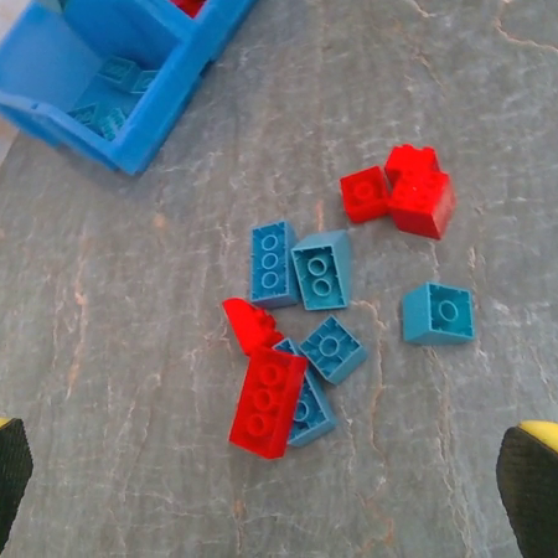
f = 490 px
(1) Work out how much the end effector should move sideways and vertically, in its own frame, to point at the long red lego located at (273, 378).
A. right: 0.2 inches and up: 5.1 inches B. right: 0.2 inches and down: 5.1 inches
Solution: B.
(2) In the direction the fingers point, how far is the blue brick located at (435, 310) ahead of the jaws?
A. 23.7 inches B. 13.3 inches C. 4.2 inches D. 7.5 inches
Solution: D.
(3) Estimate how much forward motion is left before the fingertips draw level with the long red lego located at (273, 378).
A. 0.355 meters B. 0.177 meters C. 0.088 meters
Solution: B.
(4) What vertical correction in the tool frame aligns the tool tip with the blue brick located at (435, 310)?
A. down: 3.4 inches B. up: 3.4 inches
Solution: A.
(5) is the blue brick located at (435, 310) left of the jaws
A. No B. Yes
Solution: A.
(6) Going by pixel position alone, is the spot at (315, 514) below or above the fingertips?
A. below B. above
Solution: A.
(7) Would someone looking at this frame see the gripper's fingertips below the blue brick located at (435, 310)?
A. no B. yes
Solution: B.
